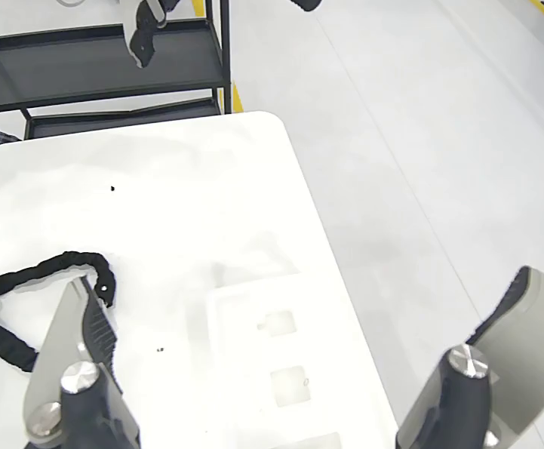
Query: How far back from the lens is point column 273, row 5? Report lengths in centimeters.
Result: The depth is 213.8 centimeters.
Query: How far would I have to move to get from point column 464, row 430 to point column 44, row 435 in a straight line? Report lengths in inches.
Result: I'd say 3.6 inches.
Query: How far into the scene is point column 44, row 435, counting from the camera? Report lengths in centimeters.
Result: It's roughly 7.8 centimeters from the lens.
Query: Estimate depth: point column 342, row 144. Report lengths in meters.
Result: Roughly 1.599 meters.
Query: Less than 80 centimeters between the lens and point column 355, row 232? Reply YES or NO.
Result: NO
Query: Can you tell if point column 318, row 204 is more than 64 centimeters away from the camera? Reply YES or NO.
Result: YES
